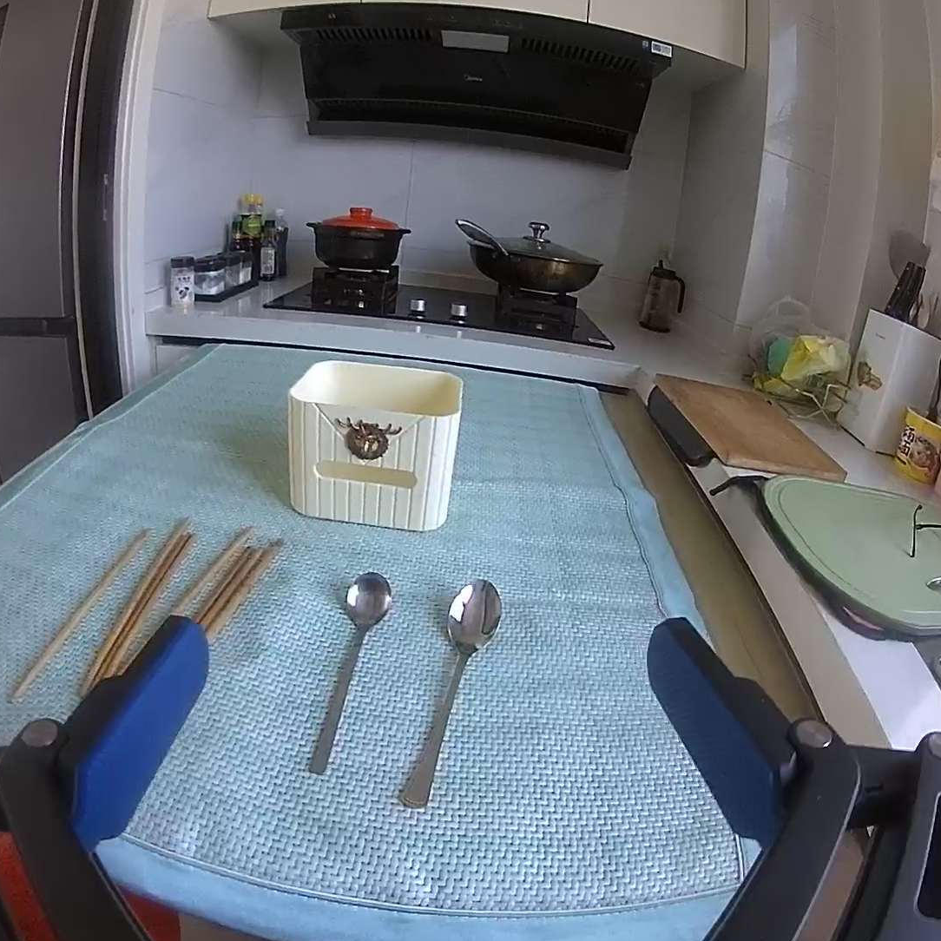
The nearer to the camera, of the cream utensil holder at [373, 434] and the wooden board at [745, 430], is the cream utensil holder.
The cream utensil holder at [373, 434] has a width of 0.157 m.
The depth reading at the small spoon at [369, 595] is 0.411 m.
